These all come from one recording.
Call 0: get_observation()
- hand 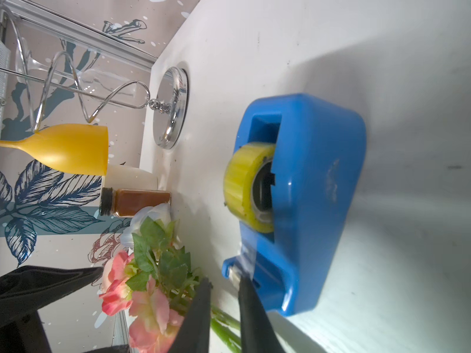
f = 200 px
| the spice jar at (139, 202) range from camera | 0.326m |
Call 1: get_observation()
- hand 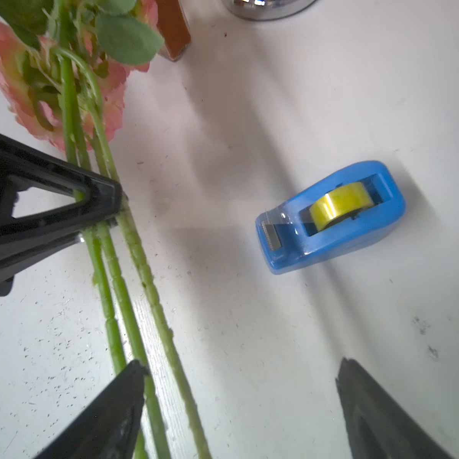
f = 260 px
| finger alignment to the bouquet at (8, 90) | left by 0.137m / up by 0.087m |
